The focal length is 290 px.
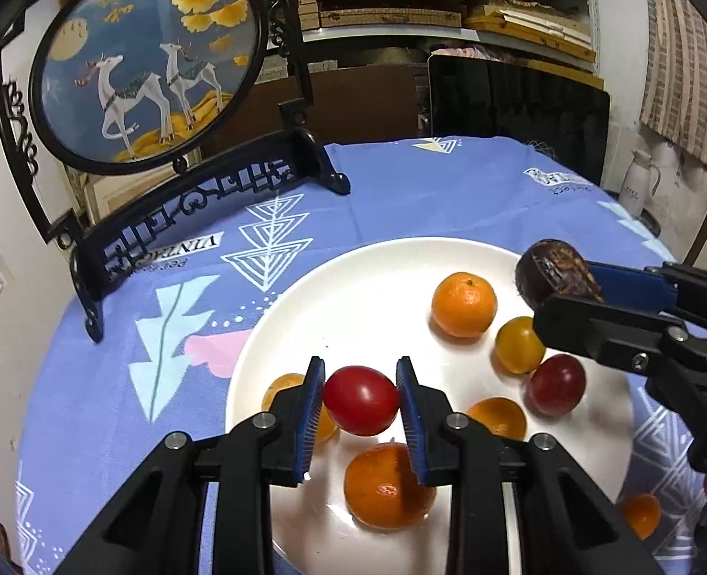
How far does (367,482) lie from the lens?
0.351ft

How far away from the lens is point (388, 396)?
0.107m

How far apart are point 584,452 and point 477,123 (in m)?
1.124

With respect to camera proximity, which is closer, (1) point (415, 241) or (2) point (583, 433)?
(2) point (583, 433)

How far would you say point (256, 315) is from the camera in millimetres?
245

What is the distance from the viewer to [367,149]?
50.9 cm

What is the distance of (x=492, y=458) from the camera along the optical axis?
0.059m

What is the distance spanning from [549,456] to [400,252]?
0.197m

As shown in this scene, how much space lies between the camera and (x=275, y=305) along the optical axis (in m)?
0.199

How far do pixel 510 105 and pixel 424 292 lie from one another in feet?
3.576

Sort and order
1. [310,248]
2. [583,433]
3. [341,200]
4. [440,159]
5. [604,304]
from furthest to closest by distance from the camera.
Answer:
[440,159], [341,200], [310,248], [583,433], [604,304]

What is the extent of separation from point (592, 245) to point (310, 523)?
379 mm

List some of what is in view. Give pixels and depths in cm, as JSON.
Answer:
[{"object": "round white plate", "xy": [364, 275], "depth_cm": 23.3}, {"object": "blue patterned tabletop", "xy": [411, 189], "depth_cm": 37.9}, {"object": "glossy red cherry tomato", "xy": [360, 400], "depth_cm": 10.4}]

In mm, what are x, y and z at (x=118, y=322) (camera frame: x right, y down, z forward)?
(-270, 38, 257)

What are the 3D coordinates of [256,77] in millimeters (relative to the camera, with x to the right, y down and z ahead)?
(-123, -265, 286)

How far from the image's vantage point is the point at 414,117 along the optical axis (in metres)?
0.966

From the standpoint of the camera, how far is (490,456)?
60 mm

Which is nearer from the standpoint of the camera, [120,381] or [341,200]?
[120,381]
